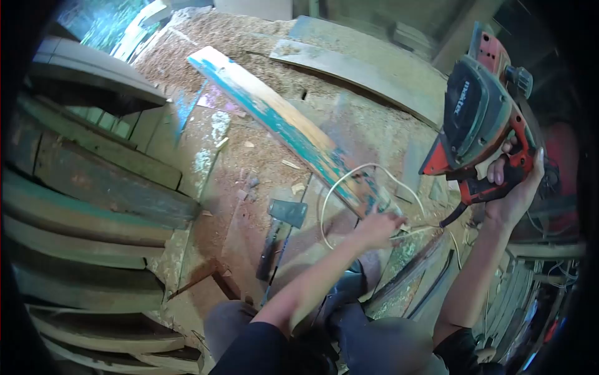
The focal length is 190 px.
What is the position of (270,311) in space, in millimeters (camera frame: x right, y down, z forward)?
(-41, 184, 254)

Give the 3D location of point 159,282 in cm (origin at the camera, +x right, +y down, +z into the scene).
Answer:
(-55.1, 36.2, 55.6)

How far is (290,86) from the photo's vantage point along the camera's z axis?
0.61 metres

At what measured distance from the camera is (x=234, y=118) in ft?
1.98

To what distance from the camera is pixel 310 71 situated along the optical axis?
588 mm

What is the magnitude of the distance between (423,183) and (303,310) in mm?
565

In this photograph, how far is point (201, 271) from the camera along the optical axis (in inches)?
22.54

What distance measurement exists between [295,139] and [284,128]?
0.05m

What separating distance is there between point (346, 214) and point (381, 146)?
26.3 cm

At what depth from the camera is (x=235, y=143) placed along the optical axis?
0.60 metres

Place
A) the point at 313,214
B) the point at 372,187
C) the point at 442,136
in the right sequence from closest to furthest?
the point at 442,136 → the point at 372,187 → the point at 313,214

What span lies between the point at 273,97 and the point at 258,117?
0.07 meters

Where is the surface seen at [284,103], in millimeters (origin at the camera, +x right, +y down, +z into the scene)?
(-38, -264, 534)

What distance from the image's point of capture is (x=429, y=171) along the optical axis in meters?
0.26

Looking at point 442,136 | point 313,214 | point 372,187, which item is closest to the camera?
point 442,136

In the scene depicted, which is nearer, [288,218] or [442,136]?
[442,136]

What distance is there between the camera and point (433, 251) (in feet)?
1.66

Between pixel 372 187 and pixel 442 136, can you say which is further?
pixel 372 187

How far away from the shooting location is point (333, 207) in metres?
0.58

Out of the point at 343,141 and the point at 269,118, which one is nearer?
the point at 269,118

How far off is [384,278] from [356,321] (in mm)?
318

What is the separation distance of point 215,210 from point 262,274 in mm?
259

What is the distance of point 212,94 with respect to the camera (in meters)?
0.60
